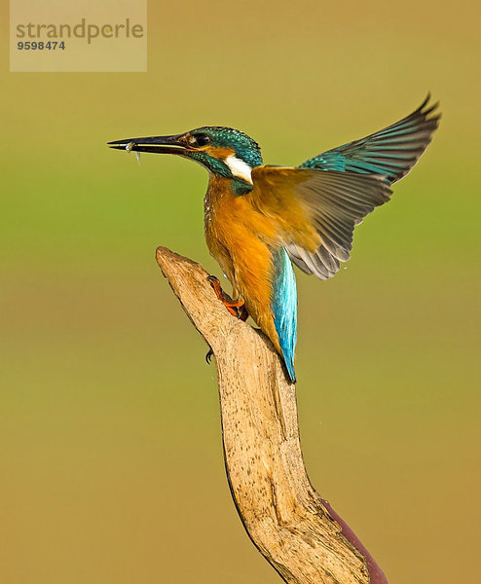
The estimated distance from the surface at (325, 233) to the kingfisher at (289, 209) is 19 mm.
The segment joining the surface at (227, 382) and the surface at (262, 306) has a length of 45 mm.
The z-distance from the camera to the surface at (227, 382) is 526 mm.
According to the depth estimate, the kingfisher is 540 mm from the camera.
